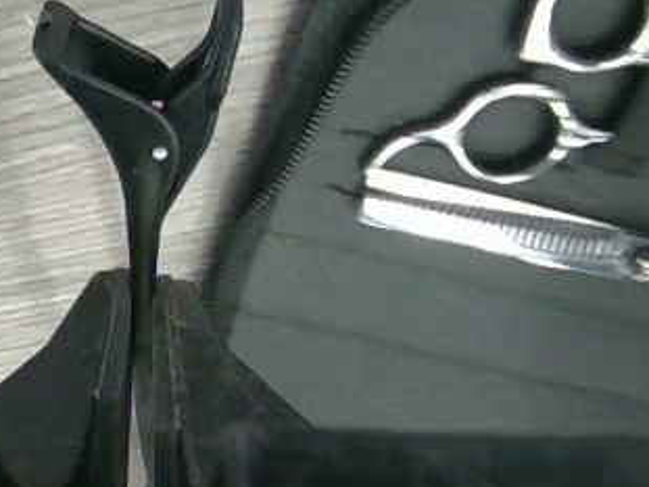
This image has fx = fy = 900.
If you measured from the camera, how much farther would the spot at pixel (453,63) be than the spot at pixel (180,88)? About 7.4 centimetres.
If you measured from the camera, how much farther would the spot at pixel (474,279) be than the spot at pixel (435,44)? About 3.5 centimetres.
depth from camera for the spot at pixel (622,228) About 23.0 centimetres.
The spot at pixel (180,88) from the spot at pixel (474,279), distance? About 12.3 centimetres.
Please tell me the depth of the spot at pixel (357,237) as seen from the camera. About 22.0 centimetres.
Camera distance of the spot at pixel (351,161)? About 21.0 centimetres.
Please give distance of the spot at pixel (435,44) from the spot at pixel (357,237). About 4.9 centimetres.
